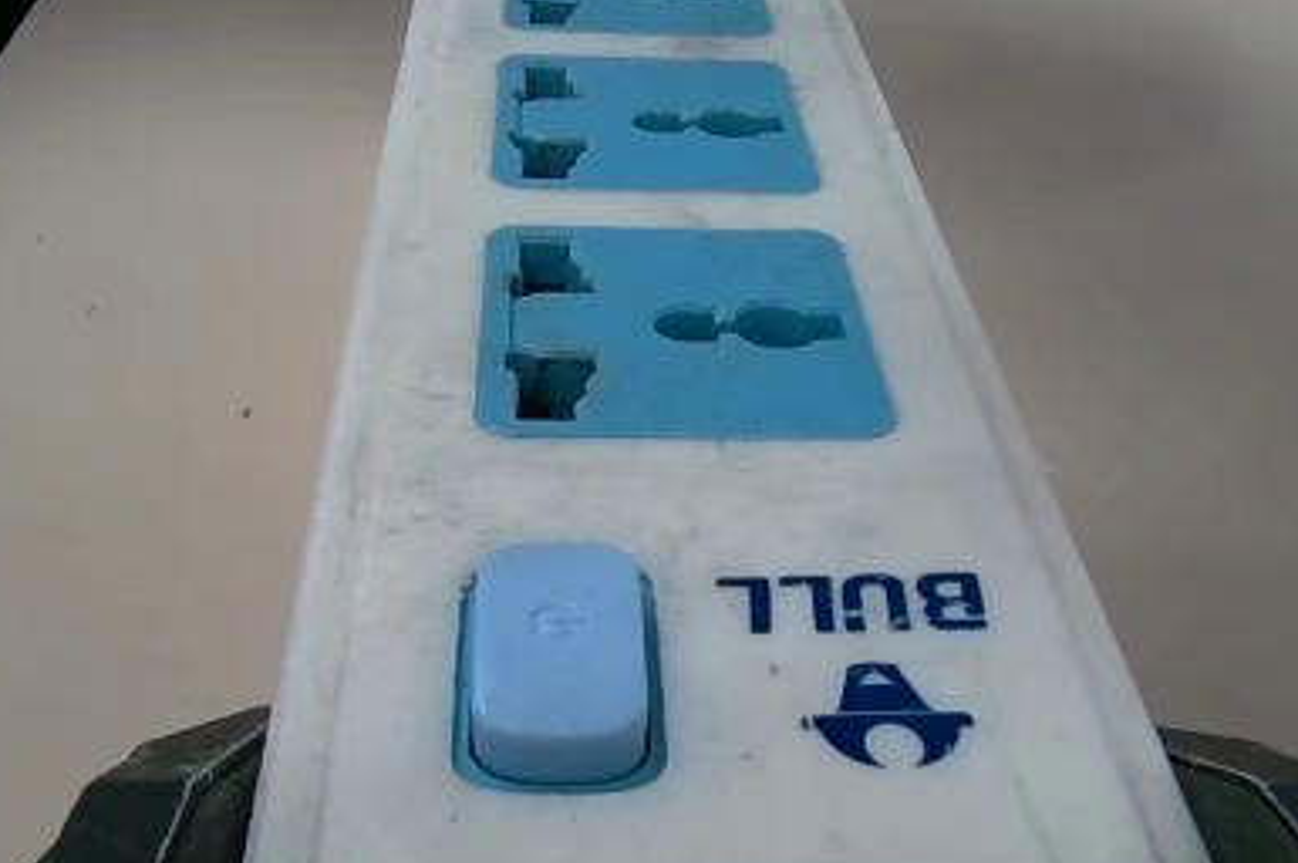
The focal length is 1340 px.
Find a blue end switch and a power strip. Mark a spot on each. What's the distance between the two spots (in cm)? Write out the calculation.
Blue end switch: at (554, 652), depth ≈ 7.9 cm
Power strip: at (719, 793), depth ≈ 7.6 cm
Difference across the image ≈ 1.2 cm
Depth difference = 7.9 - 7.6 = 0.3 cm
Straight-line distance = √(difference across the image² + depth difference²) = √(1.2² + 0.3²) = 1.2 cm
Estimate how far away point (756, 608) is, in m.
0.087
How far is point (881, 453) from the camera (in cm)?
9.9
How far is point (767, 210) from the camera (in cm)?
12.6
